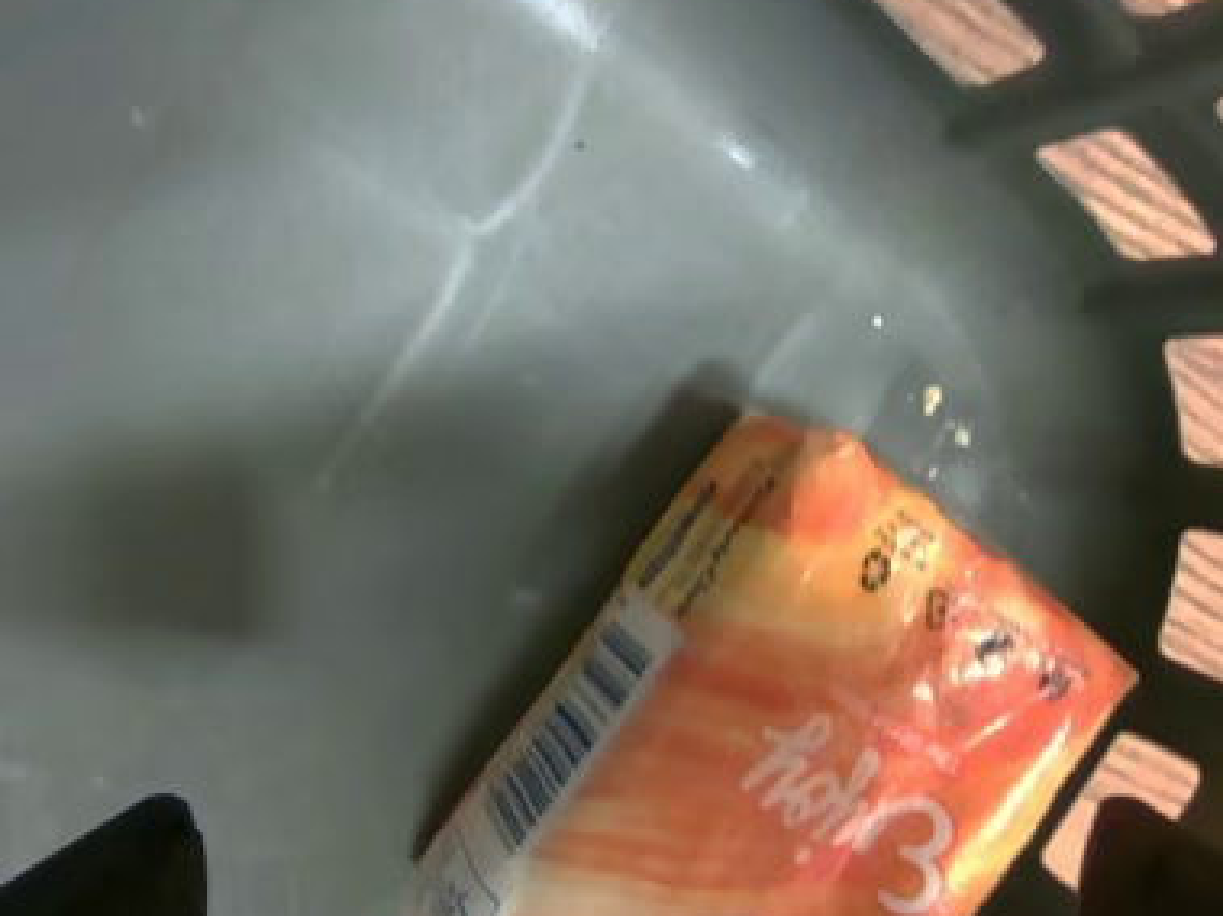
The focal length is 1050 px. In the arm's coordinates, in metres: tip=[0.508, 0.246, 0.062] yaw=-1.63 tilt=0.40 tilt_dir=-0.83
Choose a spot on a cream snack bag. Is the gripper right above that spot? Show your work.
Cream snack bag: pixel (737, 830)
Spot straight below the gripper: (512, 674)
Gap right in the picture ≈ 0.022 m
Gap up in the picture ≈ -0.012 m
Picture right, in the arm's axes = (cos(yaw), sin(yaw)) = (cos(-1.63), sin(-1.63)) = (-0.059, -0.998)
Picture up, in the arm's axes = (-sin(yaw), cos(yaw)) = (0.998, -0.059)
Move = gap right × picture right + gap up × picture up = 0.022 × (-0.059, -0.998) + (-0.012) × (0.998, -0.059) = (-0.013, -0.021) m
New position = tip + move = (0.508, 0.246) + (-0.013, -0.021) = (0.495, 0.225) m
Length of the move = √((-0.013)² + (-0.021)²) = 0.025 m
Lined up (within 0.02 m)? 0.025 ≥ 0.02, so no
